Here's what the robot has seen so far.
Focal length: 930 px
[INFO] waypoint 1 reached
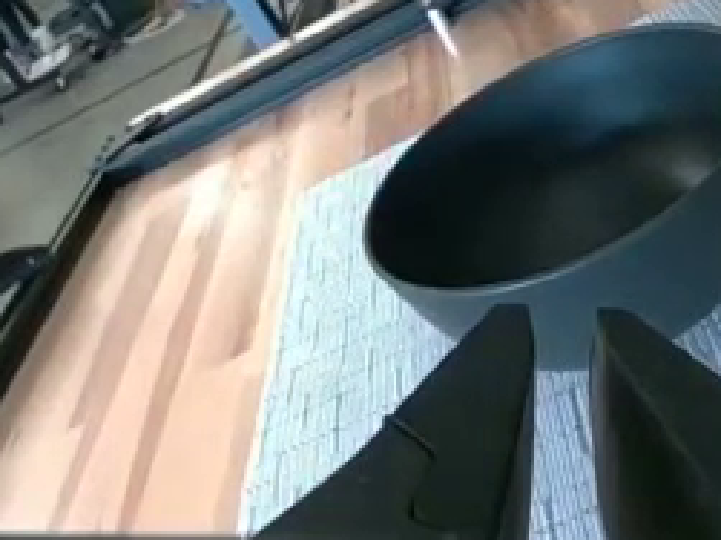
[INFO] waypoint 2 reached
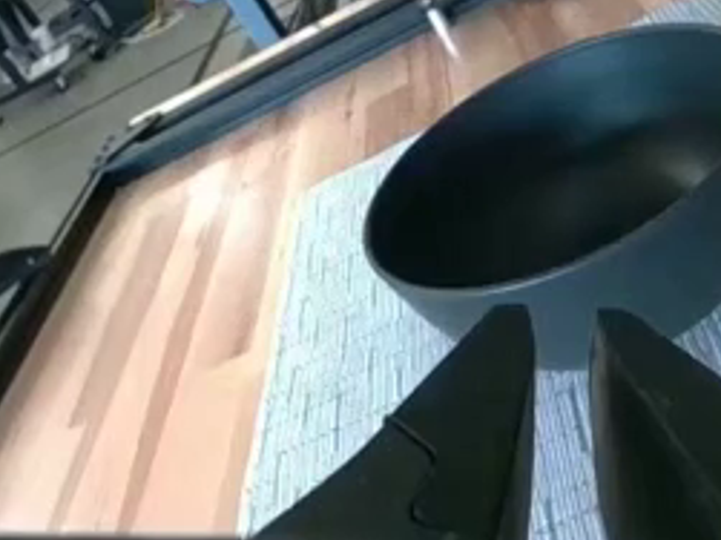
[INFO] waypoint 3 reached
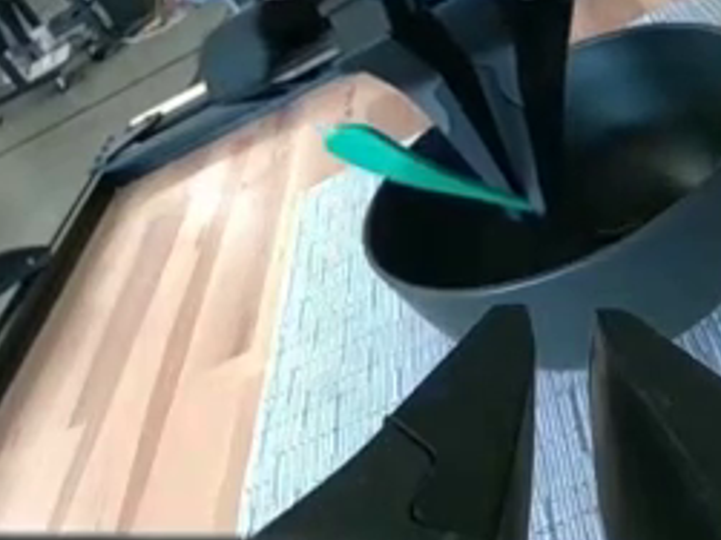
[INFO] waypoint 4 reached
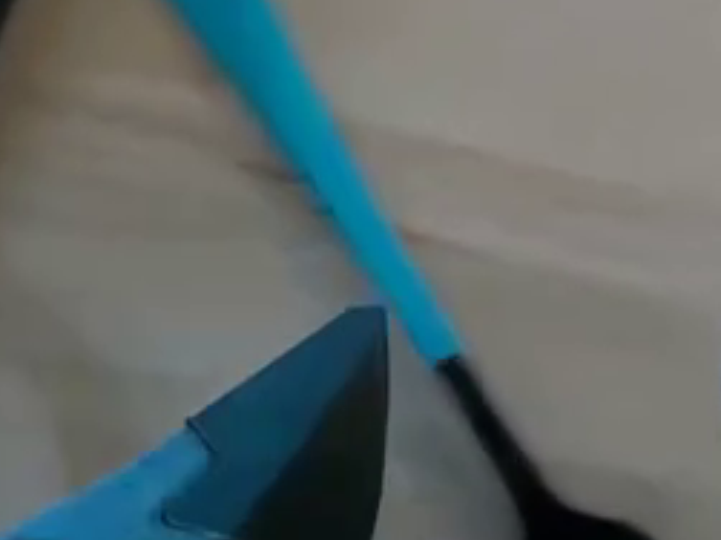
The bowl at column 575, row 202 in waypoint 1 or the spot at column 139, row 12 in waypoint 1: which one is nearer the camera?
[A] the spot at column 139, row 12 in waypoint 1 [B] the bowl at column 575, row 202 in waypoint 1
[B]
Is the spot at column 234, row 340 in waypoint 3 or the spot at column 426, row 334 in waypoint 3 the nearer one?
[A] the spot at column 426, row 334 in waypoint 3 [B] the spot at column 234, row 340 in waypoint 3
[A]
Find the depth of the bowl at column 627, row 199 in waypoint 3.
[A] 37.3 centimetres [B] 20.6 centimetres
[A]
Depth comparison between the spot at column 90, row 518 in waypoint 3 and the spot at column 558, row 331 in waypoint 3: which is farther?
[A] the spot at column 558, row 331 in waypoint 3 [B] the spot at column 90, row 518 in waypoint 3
[B]
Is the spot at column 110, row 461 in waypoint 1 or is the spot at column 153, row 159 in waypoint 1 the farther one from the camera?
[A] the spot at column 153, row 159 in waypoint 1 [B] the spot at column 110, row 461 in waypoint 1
[A]
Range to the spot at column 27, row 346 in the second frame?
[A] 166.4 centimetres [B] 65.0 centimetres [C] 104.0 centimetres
[B]
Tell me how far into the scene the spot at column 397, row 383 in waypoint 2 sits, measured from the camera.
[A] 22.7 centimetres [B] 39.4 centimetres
[B]
